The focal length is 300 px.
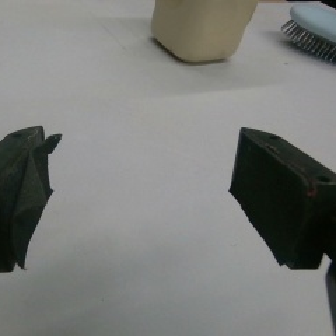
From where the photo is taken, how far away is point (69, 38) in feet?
1.00

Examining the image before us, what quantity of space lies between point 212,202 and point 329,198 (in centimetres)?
11.3

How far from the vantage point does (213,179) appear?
207 mm

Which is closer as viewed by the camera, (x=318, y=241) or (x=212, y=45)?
(x=318, y=241)

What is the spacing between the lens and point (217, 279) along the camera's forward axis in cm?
15.5

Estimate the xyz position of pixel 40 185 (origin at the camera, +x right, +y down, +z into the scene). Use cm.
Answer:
(-4.2, 0.6, 9.5)

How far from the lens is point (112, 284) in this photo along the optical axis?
137 millimetres

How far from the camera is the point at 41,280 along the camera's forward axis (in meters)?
0.13

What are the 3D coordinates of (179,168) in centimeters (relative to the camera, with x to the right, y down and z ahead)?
(0.7, 0.0, 20.6)

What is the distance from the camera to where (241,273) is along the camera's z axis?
0.16 meters

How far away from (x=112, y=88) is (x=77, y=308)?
18.2cm

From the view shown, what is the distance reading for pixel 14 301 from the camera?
0.392 ft

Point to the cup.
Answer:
(200, 27)

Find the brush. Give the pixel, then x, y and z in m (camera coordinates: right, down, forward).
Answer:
[330,35], at (0.197, -0.162, 0.401)

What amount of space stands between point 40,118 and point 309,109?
254 mm

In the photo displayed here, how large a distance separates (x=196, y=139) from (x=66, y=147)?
9.7 centimetres

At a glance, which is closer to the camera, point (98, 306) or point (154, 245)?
point (98, 306)

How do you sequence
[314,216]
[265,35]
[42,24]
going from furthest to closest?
[265,35] > [42,24] > [314,216]

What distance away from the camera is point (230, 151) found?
0.23 m
